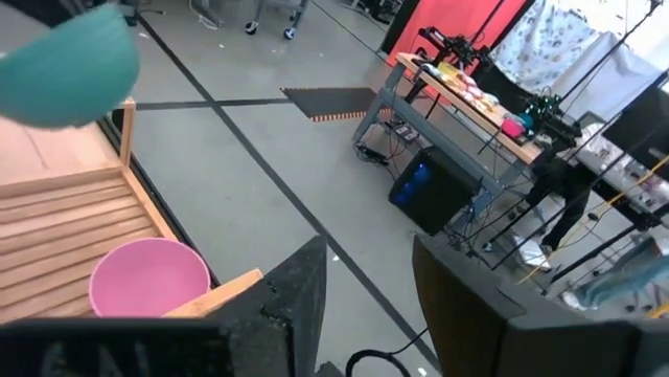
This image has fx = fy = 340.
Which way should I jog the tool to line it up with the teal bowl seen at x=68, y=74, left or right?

Left

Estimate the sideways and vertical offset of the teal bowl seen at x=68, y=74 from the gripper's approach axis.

Left by 235 millimeters, up by 49 millimeters

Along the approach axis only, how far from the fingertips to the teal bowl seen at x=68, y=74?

201 millimeters

